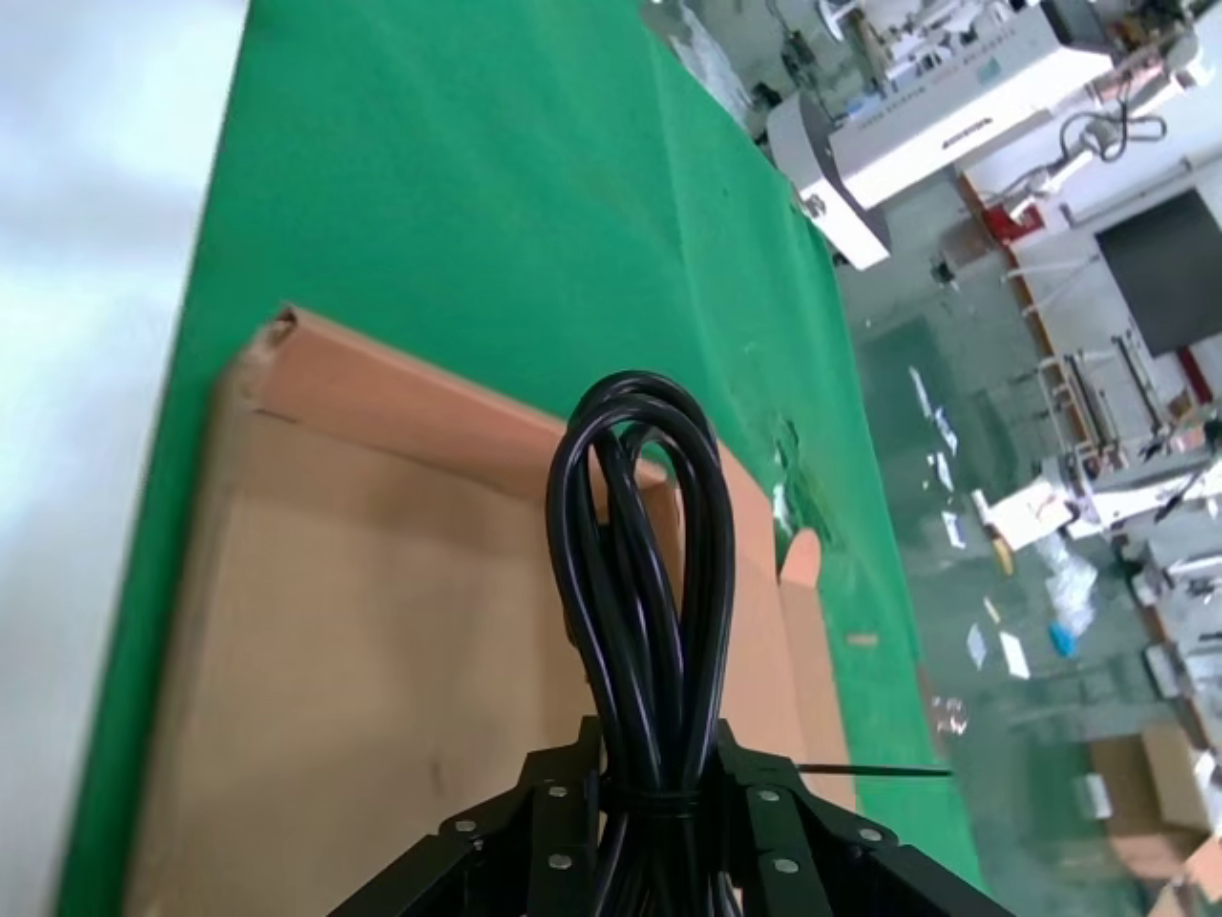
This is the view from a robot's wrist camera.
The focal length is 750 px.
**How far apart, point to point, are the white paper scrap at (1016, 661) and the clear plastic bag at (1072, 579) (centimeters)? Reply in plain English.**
Around 151.5 cm.

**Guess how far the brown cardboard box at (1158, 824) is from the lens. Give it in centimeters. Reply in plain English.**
Roughly 325.5 cm from the viewpoint.

